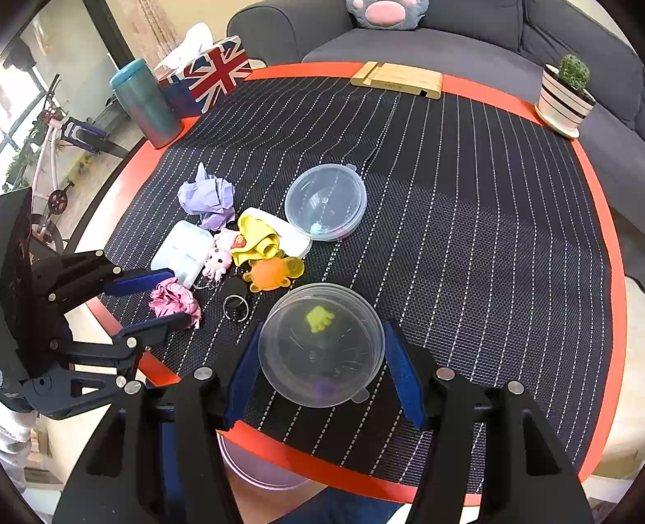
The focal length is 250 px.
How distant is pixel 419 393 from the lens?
2.75 inches

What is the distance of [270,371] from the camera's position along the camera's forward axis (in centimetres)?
10.9

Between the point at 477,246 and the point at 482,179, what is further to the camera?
the point at 482,179

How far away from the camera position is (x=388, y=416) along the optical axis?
0.13 metres

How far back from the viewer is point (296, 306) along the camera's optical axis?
4.55 inches

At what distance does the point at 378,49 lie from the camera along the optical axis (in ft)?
1.48

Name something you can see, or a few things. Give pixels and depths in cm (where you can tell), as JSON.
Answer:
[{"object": "pink bin", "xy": [257, 465], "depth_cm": 37.9}, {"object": "ball", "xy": [175, 299], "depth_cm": 16.2}, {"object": "clear plastic container", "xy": [321, 345]}, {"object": "teal cup", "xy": [146, 103], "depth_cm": 25.1}]

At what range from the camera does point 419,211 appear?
189mm

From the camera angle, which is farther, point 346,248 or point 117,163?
point 117,163

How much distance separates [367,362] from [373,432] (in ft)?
0.24

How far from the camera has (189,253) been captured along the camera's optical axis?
19.9cm

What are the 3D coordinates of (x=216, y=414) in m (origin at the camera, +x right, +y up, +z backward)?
(-0.031, -0.045, -0.060)

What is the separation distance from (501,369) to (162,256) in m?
0.29

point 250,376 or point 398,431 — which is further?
point 398,431

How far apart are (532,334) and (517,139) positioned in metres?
0.24

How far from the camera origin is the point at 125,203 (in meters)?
0.28

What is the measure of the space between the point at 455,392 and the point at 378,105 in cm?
31.2

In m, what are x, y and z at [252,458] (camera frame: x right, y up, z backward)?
(-0.146, -0.405, -0.393)
